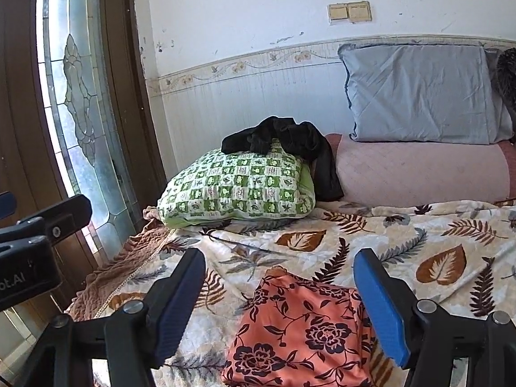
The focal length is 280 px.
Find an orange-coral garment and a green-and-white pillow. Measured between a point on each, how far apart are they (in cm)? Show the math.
Orange-coral garment: pixel (303, 339), depth ≈ 40.3 cm
Green-and-white pillow: pixel (238, 186), depth ≈ 83.7 cm
Difference across the image ≈ 29.4 cm
Depth difference = 83.7 − 40.3 = 43.4 cm
Straight-line distance = √(difference across the image² + depth difference²) = √(29.4² + 43.4²) = 52.4 cm
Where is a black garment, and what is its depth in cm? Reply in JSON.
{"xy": [300, 139], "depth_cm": 93.9}
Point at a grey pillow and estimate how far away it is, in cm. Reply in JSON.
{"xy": [405, 91], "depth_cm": 86.9}
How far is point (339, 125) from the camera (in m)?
1.12
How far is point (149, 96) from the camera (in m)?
1.31
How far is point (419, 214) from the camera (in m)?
0.79
